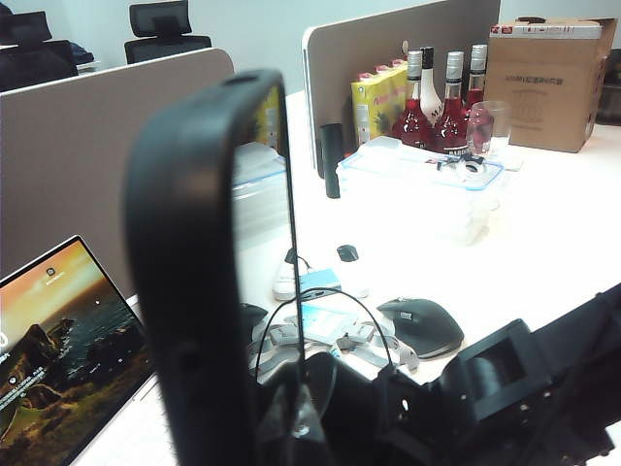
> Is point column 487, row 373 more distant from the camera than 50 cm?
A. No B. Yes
A. No
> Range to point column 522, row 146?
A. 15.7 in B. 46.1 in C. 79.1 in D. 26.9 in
B. 46.1 in
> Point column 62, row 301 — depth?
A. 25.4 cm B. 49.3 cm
B. 49.3 cm
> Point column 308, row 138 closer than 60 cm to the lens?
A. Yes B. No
B. No
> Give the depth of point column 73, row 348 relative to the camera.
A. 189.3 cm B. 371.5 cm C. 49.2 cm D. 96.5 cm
C. 49.2 cm
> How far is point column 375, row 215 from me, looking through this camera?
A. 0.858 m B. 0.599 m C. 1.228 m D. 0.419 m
A. 0.858 m
